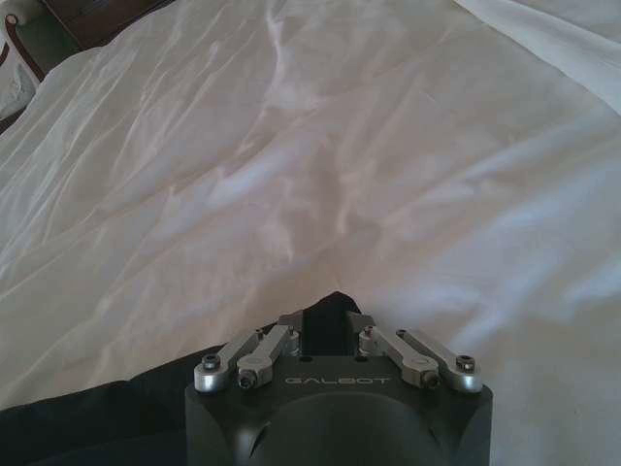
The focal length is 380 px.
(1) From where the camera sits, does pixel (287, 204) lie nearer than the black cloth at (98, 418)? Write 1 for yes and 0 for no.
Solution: 0
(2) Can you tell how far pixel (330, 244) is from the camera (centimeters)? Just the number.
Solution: 29.2
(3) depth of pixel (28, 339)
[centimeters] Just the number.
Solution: 35.6
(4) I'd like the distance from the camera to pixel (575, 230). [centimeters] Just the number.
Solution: 21.1
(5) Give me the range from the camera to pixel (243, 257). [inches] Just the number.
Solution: 12.7
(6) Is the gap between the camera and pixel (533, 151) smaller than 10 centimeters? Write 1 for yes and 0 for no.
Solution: 0
